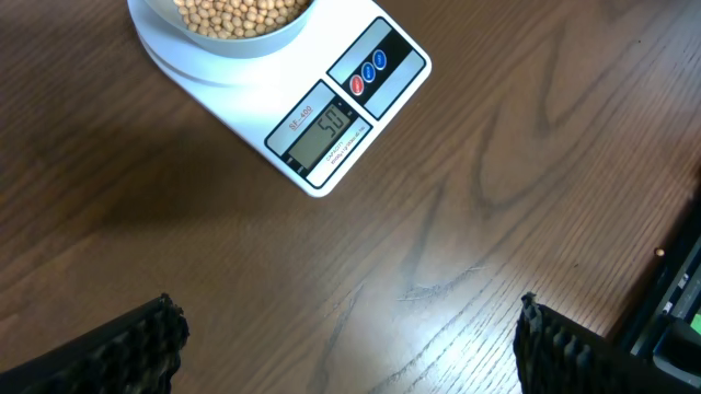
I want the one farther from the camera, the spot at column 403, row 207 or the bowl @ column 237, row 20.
the spot at column 403, row 207
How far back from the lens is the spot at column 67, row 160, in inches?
around 10.4 inches
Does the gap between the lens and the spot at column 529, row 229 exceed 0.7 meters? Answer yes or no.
no
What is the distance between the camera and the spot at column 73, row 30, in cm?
around 27.4 centimeters
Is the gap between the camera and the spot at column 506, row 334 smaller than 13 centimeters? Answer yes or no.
no
